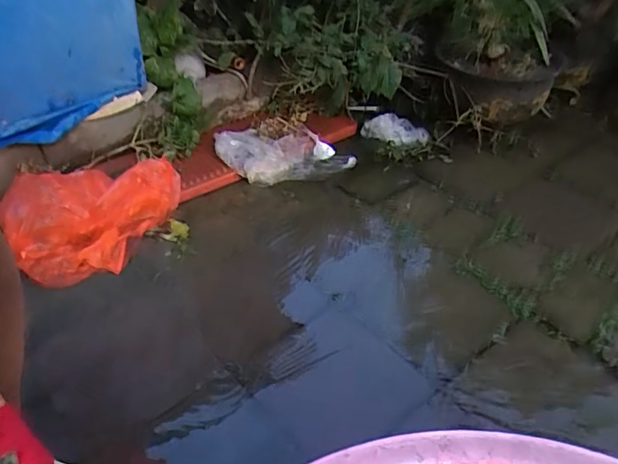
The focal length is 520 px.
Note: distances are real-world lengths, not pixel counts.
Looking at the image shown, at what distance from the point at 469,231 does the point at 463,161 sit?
0.253 metres

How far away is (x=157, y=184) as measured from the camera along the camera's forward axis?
97.0 centimetres

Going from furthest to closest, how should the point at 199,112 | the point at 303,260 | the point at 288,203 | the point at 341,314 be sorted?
the point at 199,112
the point at 288,203
the point at 303,260
the point at 341,314

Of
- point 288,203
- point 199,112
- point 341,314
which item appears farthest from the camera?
point 199,112

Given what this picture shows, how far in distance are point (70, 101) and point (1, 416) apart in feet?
3.062

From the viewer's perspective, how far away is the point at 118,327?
79.7 cm

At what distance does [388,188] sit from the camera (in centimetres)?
105.7

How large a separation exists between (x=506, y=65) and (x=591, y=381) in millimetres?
796

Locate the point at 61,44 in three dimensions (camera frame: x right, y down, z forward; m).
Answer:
(-0.502, -0.379, 1.032)

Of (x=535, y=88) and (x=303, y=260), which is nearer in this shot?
(x=303, y=260)

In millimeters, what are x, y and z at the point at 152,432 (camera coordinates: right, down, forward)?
(-197, 253, 646)

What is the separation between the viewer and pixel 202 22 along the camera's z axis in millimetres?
1298

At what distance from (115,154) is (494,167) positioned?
2.706 feet

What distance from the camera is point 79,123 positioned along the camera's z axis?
3.526ft

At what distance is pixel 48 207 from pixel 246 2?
0.577 metres

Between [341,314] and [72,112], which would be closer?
[341,314]

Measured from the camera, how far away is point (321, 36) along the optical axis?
1132 mm

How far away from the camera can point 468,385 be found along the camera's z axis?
70.8 cm

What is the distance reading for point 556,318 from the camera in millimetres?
792

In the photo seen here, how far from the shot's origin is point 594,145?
46.29 inches

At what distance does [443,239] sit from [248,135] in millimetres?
470

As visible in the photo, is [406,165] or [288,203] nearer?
[288,203]

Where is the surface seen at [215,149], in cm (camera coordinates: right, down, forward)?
(-20.1, -17.8, 110.9)
